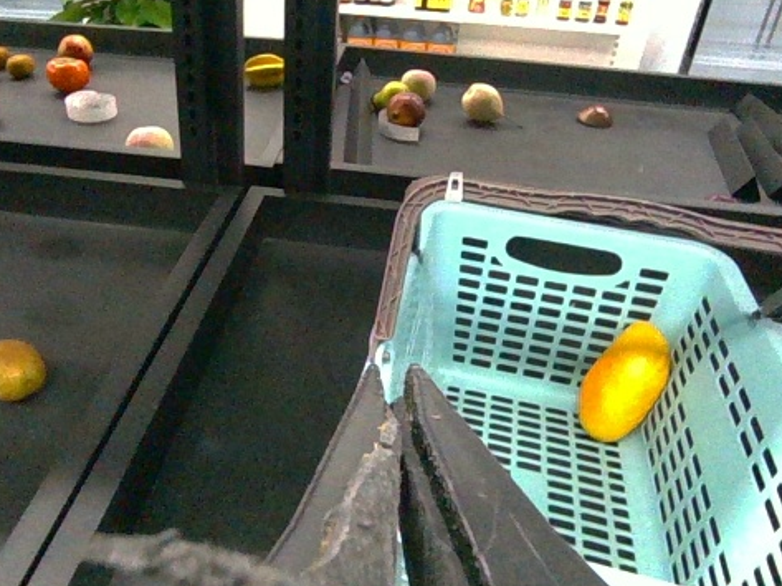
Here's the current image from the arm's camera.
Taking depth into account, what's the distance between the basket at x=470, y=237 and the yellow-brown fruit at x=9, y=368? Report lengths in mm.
469 mm
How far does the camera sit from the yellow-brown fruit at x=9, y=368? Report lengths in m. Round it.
0.64 m
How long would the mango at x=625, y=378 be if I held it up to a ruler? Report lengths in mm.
114 mm
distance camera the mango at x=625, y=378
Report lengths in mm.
598 mm
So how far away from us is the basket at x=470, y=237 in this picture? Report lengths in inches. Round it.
25 in
